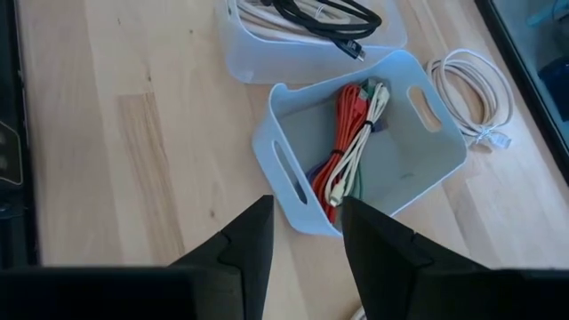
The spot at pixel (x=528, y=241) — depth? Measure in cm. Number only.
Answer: 41.0
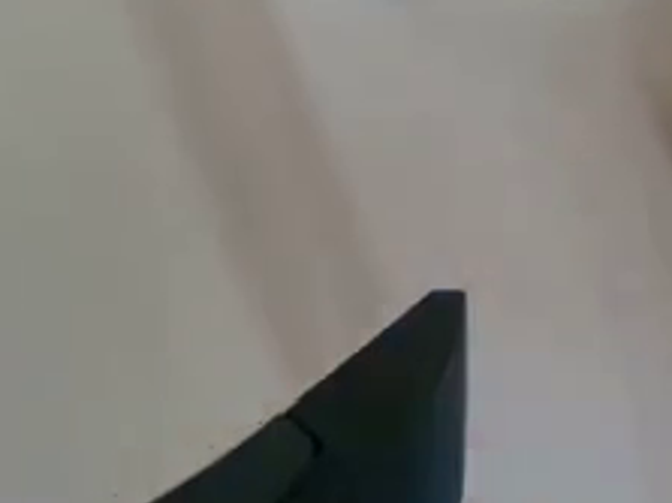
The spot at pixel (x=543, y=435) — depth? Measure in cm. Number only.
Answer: 22.5
